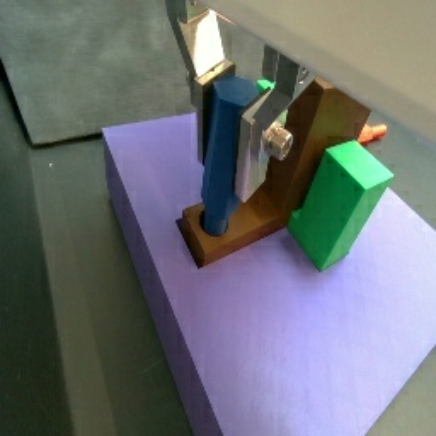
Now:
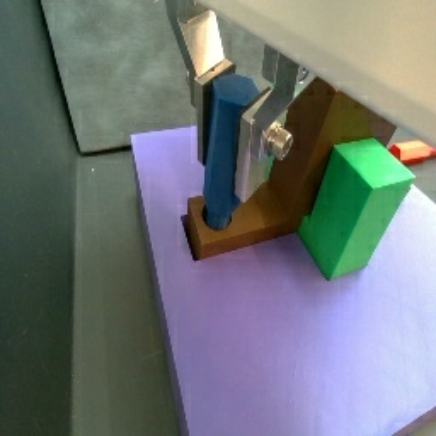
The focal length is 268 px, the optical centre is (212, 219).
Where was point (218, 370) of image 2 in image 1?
[242, 377]
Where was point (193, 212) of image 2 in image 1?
[192, 217]
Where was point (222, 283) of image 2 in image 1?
[228, 287]
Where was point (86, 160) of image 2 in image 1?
[39, 154]
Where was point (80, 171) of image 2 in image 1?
[35, 166]
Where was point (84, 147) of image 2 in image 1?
[36, 138]
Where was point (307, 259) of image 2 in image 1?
[299, 253]
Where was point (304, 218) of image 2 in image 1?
[293, 213]
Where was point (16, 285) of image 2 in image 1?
[0, 323]
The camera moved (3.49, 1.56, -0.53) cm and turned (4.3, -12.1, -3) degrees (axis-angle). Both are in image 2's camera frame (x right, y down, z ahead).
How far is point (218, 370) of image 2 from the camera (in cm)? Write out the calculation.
In image 1: (242, 377)
Lens distortion: small, but non-square pixels can throw off triangulation
Depth ≈ 12.6 cm
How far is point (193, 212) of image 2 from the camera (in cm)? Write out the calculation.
In image 1: (192, 217)
Lens distortion: small
With the camera's turn undone = (192, 217) rotated by (-4.3, 12.1, 3) degrees = (248, 238)
Shift in x = 248 − 193 = 55 px
Pixels from centre = 248 − 212 = 36 px
Depth = (focal length × move right − pixels from centre × move ahead) ÷ shift = (268 × 3.49 − 36 × (-0.53)) ÷ 55 = (935.32 − (-19.08)) ÷ 55 = 954.4 ÷ 55 = 17.4 cm
